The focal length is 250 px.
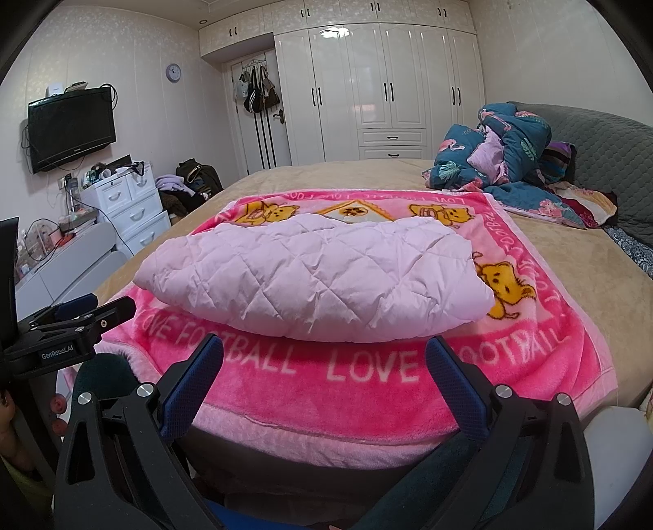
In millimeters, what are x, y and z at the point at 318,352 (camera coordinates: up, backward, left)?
(-121, -348, 9)

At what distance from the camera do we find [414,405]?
0.812 feet

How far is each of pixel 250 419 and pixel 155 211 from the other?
1810 millimetres

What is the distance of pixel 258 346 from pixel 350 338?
0.147 metres

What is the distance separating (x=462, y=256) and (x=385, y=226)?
0.156 metres

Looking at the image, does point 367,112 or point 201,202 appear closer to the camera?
point 201,202

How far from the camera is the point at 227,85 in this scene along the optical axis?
8.767ft

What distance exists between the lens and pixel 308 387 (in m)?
0.297

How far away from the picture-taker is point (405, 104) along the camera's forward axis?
2.206 meters

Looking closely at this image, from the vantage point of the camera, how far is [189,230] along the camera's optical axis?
855 millimetres

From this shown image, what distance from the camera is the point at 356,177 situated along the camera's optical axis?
4.211 feet

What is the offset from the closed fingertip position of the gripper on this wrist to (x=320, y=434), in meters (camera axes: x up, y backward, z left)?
(-0.152, -0.109, 0.006)

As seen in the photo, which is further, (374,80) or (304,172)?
(374,80)

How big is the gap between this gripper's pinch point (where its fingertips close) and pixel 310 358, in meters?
0.228

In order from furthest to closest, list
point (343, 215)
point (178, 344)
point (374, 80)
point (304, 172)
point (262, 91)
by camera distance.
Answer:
point (262, 91)
point (374, 80)
point (304, 172)
point (343, 215)
point (178, 344)

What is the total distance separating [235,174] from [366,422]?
12.184 feet

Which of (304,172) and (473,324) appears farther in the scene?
(304,172)

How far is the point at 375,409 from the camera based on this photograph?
0.255 m

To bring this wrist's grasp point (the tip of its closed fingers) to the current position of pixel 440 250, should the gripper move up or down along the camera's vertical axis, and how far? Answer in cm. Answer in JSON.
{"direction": "up", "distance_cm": 6.2}

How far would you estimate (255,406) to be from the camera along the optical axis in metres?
0.274

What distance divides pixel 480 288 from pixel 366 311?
14.7cm

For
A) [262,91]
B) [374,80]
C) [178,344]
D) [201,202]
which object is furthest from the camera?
[262,91]

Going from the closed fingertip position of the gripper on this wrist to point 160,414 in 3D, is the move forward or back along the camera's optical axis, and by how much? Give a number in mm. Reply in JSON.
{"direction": "back", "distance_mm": 69}

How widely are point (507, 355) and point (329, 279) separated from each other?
0.269 meters

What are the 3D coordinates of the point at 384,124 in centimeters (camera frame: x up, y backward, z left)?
(157.3, -237.8, -65.6)

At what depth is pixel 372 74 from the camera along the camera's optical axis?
2.071 m

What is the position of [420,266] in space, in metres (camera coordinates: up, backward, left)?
(0.002, -0.320, -0.128)
